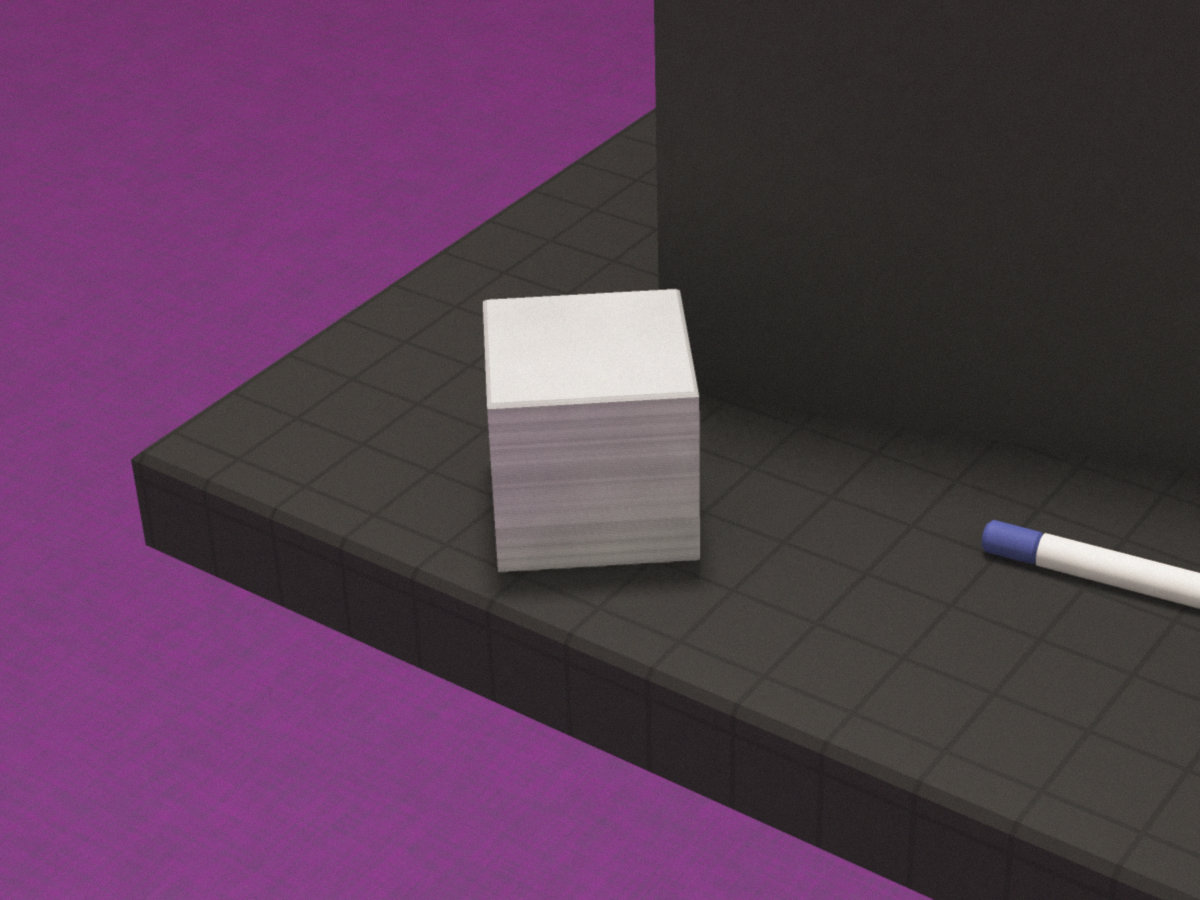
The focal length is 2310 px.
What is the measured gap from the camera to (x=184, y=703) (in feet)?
5.284

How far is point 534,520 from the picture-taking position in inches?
20.11

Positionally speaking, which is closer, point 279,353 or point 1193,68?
point 1193,68

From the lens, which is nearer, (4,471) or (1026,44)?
(1026,44)

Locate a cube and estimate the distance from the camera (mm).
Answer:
[592,430], 498 mm

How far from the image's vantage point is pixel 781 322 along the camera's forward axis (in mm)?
559

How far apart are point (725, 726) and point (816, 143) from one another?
138mm

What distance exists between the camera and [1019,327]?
1.766 feet

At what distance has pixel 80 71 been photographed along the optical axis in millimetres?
2481

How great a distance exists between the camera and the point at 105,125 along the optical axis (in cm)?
237.1

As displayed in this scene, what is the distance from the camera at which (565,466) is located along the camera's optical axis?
1.651ft

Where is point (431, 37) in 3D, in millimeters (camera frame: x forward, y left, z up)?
(2529, 184, 451)

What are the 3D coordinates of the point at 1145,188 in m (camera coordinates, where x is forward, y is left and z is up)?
(0.509, -0.120, 0.058)

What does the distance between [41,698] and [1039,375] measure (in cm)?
119.9

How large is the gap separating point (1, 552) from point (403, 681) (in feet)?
1.174

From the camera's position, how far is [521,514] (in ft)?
1.672

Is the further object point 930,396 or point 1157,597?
point 930,396
